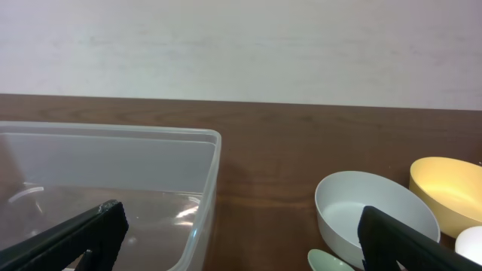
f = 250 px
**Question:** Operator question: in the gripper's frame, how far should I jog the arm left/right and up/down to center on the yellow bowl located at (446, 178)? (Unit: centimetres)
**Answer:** To line the gripper up with the yellow bowl located at (446, 178) in its own frame, it should move 28.8 centimetres to the right and 12.4 centimetres down.

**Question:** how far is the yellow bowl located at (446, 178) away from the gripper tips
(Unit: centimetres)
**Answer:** The separation between the fingertips and the yellow bowl located at (446, 178) measures 37.8 centimetres.

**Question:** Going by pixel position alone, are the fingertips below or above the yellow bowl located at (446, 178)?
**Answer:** In the image, the fingertips are below the yellow bowl located at (446, 178).

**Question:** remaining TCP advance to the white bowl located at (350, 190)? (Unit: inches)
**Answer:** The gripper's remaining advance to be level with the white bowl located at (350, 190) is 7.3 inches.

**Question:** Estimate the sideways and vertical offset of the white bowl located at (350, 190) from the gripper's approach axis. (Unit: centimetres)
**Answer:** To center the white bowl located at (350, 190) on the tool axis, the gripper moves 14.3 centimetres to the right and 12.6 centimetres down.

